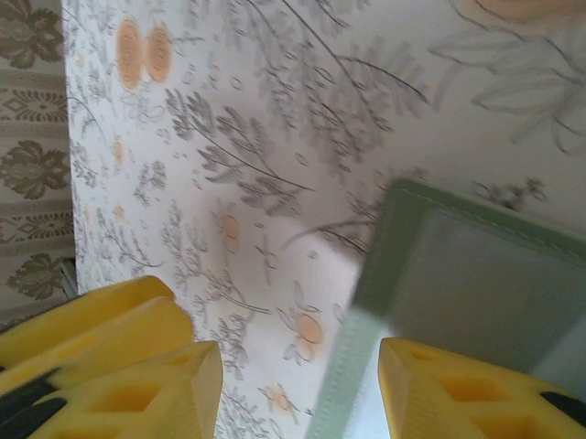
point (27,130) observed depth (meters): 0.377
lens-to-point (168,240) distance (meters): 0.212
point (276,297) depth value (meters): 0.147
point (27,322) observed depth (meters): 0.137
